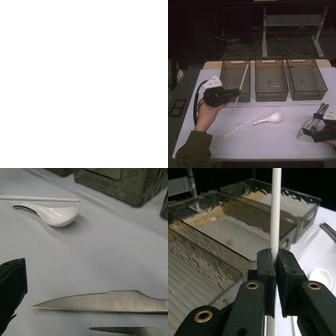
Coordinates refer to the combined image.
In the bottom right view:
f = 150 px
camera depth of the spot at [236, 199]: 39.8 cm
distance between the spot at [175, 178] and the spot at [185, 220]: 135.9 cm
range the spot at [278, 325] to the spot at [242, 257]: 12.0 cm
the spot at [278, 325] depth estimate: 23.4 cm
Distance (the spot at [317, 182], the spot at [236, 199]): 61.8 cm
